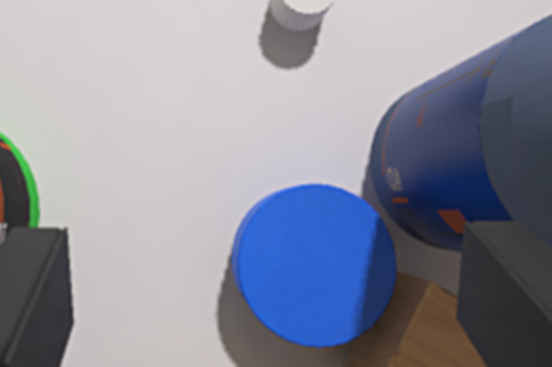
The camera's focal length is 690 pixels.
[INFO] the cylinder at pixel (314,263) approach depth from the fingertips: 8 centimetres
[INFO] vertical gripper jog to the cube at pixel (418,352) in wrist frame: Down 6 centimetres
[INFO] end effector aim correction toward the surface at (165,335): Left 2 centimetres, down 8 centimetres
[INFO] distance from fingertips to the surface at (348,270): 10 centimetres
[INFO] the cube at pixel (418,352) along-axis distance ahead of gripper: 6 centimetres
